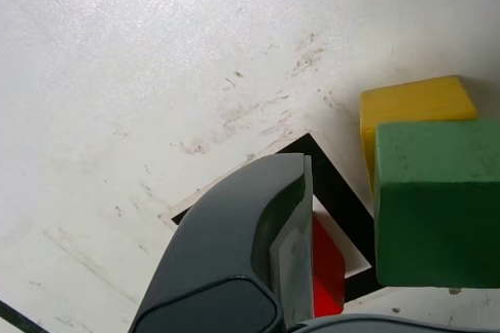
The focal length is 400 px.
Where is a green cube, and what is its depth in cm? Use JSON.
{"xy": [452, 180], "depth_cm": 10.7}
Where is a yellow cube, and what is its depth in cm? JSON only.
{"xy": [434, 100], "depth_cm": 14.8}
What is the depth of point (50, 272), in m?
0.268
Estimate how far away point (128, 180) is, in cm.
21.4
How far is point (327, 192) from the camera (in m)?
0.203
